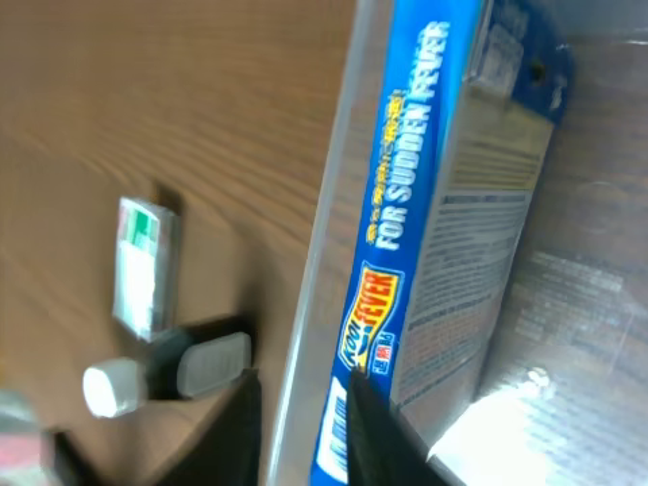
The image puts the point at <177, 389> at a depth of 27 cm.
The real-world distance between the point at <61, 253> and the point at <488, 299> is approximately 56 cm.
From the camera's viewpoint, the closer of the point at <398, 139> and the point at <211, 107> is the point at <398, 139>.
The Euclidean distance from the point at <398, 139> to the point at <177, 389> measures 23 cm.
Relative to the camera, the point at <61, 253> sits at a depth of 56 cm.
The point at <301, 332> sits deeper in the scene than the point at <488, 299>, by 11 cm.
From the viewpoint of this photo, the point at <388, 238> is 12 cm away.
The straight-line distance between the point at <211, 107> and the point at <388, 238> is 26 cm.
